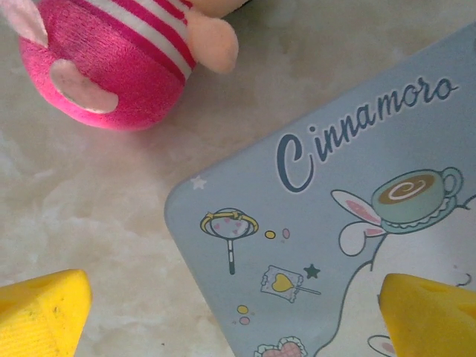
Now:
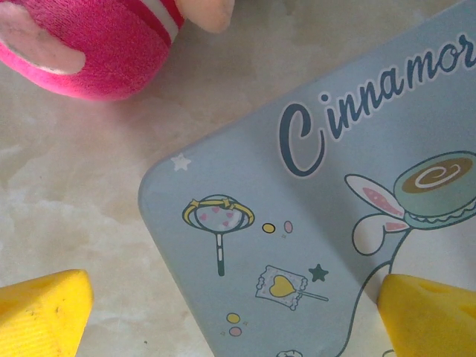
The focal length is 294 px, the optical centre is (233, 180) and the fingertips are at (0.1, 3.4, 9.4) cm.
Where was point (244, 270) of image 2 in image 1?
[251, 270]
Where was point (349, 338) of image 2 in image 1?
[340, 326]
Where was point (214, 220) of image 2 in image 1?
[226, 229]
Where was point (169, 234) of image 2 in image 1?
[190, 241]
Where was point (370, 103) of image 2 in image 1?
[349, 133]
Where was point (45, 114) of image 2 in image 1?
[75, 142]
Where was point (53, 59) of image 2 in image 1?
[94, 101]
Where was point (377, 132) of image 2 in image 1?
[356, 155]
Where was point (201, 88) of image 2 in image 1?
[210, 117]
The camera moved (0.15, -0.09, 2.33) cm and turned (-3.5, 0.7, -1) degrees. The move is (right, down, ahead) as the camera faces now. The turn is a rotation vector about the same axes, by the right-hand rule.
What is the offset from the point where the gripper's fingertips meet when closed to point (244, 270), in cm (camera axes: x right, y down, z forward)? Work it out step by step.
Match in image 1: (251, 270)
Lens distortion: small
With the camera's turn undone = (251, 270) rotated by (3.5, -0.7, 1) degrees = (246, 251)
Shift in y = 251 − 270 = -19 px
Pixels from centre = 251 − 180 = 71 px
Depth = (focal length × move down − pixels from centre × move ahead) / shift = (294 × (-0.09) − 71 × 2.33) / (-19) = (-26.46 − 165.43) / (-19) = -191.89 / (-19) = 10.1 cm
Right of the camera = (x − centre x) × depth / focal length = (244 − 233) × 10.1 / 294 = 0.4 cm
Down from the camera = (y − centre y) × depth / focal length = (270 − 180) × 10.1 / 294 = 3.1 cm
Offset = (right, down, depth) − fingertips = (0.4, 3.1, 10.1) − (0.1, 3.4, 9.4) = (0.3, -0.3, 0.7) cm
Between the fingers? maybe
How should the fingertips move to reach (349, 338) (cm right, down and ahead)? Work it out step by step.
Match in image 1: (340, 326)
Lens distortion: small
With the camera's turn undone = (340, 326) rotated by (3.5, -0.7, 1) degrees = (331, 305)
Shift in y = 305 − 338 = -33 px
Pixels from centre = 305 − 180 = 125 px
Depth = (focal length × move down − pixels from centre × move ahead) / shift = (294 × (-0.09) − 125 × 2.33) / (-33) = (-26.46 − 291.25) / (-33) = -317.71 / (-33) = 9.6 cm
Right of the camera = (x − centre x) × depth / focal length = (349 − 233) × 9.6 / 294 = 3.8 cm
Down from the camera = (y − centre y) × depth / focal length = (338 − 180) × 9.6 / 294 = 5.2 cm
Offset = (right, down, depth) − fingertips = (3.8, 5.2, 9.6) − (0.1, 3.4, 9.4) = (3.7, 1.8, 0.2) cm
Between the fingers? maybe
